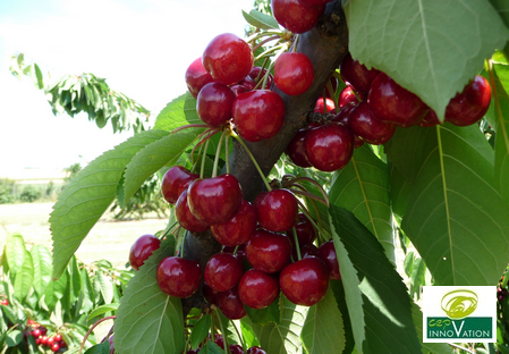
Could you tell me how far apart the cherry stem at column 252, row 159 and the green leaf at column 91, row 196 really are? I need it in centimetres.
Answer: ~9.3 centimetres
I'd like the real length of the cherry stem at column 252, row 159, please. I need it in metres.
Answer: ~0.037 metres
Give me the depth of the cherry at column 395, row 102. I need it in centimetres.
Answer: ~20.9 centimetres
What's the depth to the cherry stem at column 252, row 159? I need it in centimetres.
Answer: ~26.5 centimetres
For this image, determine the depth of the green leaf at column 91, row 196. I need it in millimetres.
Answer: ~280 millimetres
